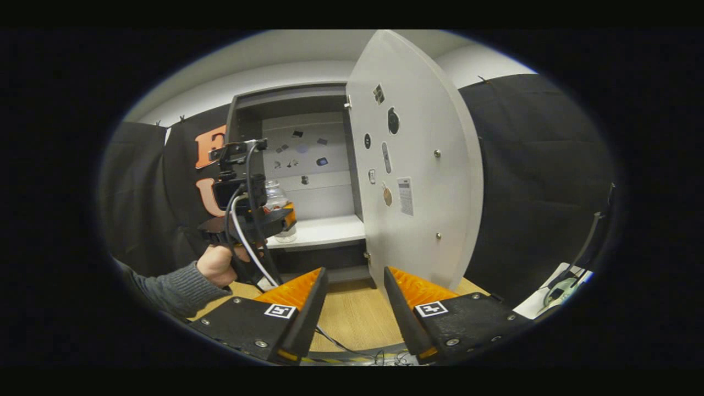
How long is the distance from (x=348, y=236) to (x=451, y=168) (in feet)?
1.437

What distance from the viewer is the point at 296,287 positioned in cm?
10.6

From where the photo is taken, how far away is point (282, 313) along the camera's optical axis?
6.3 cm

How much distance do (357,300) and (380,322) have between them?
0.142 metres

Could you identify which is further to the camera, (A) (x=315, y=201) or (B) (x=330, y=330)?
(A) (x=315, y=201)

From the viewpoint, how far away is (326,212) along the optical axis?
81.2 cm

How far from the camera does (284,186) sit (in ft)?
2.352

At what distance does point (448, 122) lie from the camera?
102 millimetres

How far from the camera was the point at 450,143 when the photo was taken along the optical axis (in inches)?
4.38

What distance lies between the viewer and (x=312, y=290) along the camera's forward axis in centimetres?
10.4

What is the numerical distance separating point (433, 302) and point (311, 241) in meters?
0.474

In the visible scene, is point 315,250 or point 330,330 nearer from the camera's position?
point 330,330

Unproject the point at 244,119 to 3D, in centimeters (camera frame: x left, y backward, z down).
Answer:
(37.2, -37.8, -35.8)

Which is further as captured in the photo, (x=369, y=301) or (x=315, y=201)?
(x=315, y=201)

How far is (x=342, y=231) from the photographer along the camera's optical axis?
1.933 feet

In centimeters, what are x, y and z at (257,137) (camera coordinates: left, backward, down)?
(40.0, -53.8, -35.3)

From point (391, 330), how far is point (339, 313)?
7.57 inches

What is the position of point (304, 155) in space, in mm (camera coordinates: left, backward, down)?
(218, -704, -288)

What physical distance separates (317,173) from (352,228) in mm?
344

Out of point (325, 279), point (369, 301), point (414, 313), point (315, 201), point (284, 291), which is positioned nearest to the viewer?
point (414, 313)

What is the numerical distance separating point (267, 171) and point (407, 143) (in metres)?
0.683

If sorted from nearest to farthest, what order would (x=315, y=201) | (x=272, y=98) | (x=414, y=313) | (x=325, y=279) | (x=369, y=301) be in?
(x=414, y=313)
(x=325, y=279)
(x=272, y=98)
(x=369, y=301)
(x=315, y=201)

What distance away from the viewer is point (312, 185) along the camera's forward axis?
75.5 centimetres
